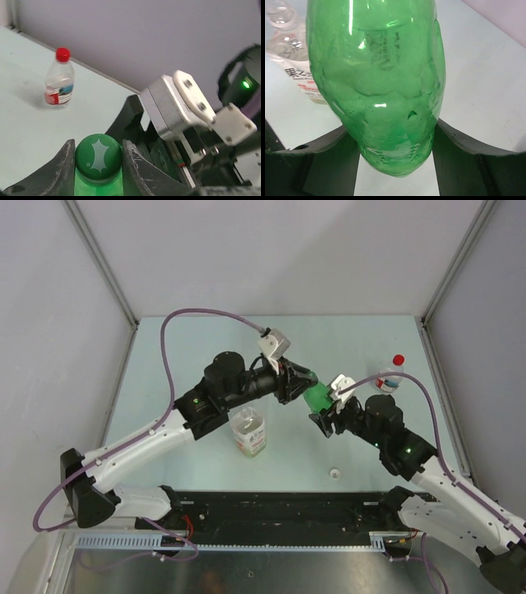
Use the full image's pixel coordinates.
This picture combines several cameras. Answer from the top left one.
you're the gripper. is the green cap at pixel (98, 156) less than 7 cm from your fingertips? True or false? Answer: True
